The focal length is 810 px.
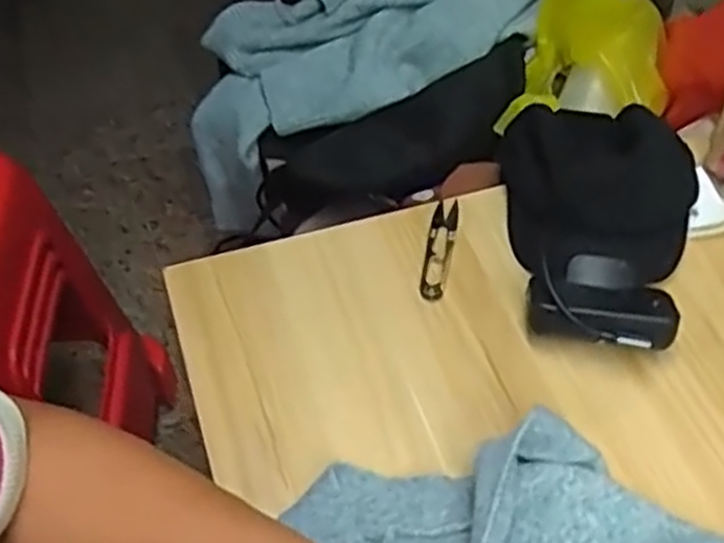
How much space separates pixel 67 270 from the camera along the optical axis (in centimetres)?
98.5

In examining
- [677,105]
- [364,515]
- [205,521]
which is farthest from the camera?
[677,105]

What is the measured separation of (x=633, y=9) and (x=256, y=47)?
0.424 meters

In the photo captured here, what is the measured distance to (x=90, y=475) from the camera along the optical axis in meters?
0.387

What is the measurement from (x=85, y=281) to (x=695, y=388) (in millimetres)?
746

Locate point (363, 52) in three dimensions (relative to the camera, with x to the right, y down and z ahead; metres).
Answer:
(0.002, -0.232, 0.855)

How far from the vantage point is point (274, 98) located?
0.893m

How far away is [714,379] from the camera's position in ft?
1.808

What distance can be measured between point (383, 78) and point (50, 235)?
1.312 feet

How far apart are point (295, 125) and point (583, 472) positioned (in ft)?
1.780

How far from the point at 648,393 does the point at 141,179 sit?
124.7 centimetres

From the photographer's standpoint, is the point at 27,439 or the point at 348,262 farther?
the point at 348,262

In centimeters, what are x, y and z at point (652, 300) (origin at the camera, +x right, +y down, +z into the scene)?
(20.2, 2.0, 55.0)

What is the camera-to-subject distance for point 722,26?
0.746 meters

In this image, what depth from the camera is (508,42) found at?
0.846m

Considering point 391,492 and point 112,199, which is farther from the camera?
point 112,199

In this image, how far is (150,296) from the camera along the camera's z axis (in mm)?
1451

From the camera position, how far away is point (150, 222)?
59.78 inches

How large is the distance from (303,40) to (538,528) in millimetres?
639

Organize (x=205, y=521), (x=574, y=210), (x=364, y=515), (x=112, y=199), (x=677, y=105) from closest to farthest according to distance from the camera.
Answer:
(x=205, y=521) < (x=364, y=515) < (x=574, y=210) < (x=677, y=105) < (x=112, y=199)

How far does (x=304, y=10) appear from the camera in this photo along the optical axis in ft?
3.045

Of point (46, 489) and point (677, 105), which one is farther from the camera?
point (677, 105)

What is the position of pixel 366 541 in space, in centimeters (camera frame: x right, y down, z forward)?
(0.3, 15.5, 47.4)
